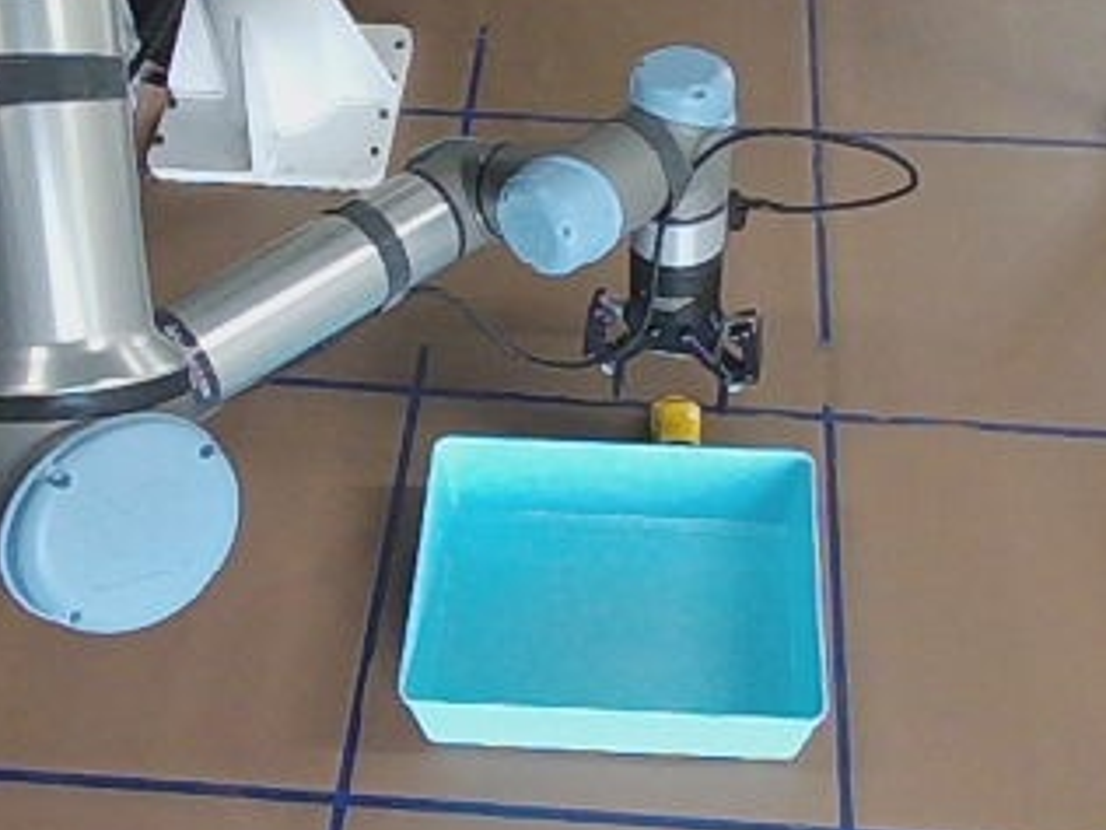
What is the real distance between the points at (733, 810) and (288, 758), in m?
0.357
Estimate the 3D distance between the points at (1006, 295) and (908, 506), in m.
0.288
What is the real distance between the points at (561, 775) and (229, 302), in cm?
45.8
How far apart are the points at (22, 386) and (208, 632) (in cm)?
52.6
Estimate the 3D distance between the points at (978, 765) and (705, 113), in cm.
56.0
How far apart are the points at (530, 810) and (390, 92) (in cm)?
83.8
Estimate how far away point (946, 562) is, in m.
1.150
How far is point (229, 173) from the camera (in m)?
1.413
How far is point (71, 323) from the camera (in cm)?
62.8
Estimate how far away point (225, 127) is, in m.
1.445
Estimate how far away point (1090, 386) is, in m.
1.262
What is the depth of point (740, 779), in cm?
103.2
